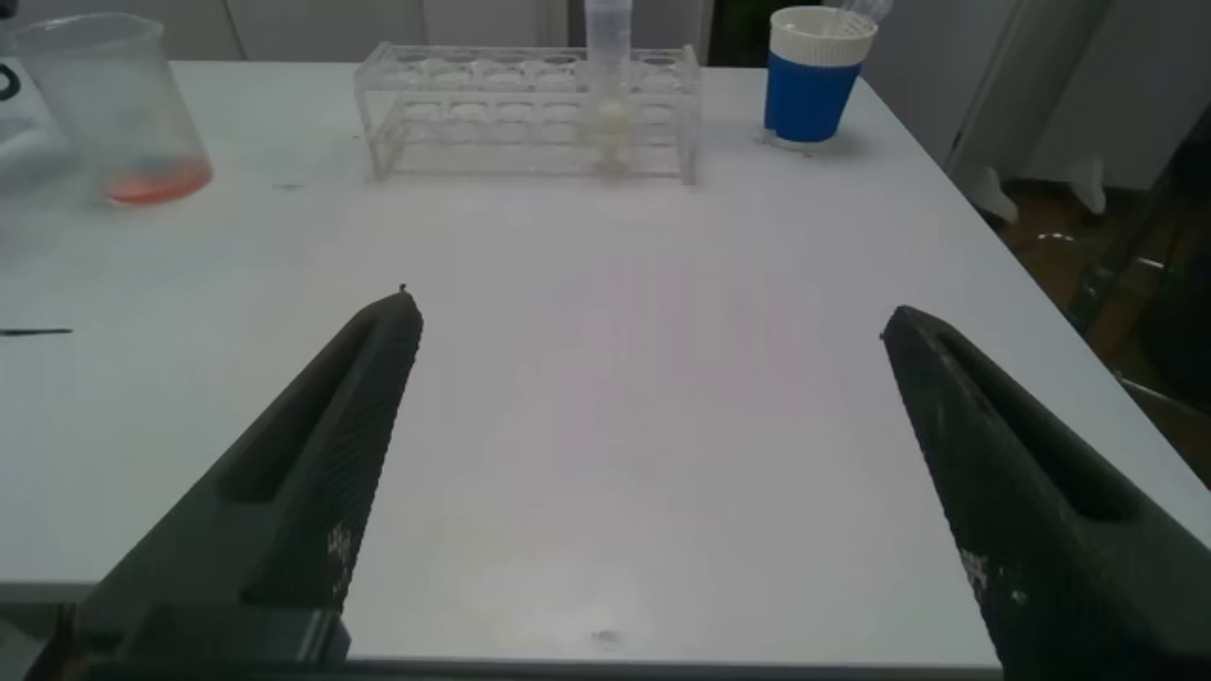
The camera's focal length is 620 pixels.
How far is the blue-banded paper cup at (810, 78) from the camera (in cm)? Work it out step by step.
True span ≈ 6.2 cm
Edges: (769, 76), (854, 81)
Apparent span = sqrt((854 - 769)^2 + (81 - 76)^2) = 85 px
Depth = focal length * true span / apparent span = 620 * 6.2 / 85 = 45.2 cm
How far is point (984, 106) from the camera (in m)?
1.44
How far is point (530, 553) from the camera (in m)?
0.24
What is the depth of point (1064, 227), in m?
1.66
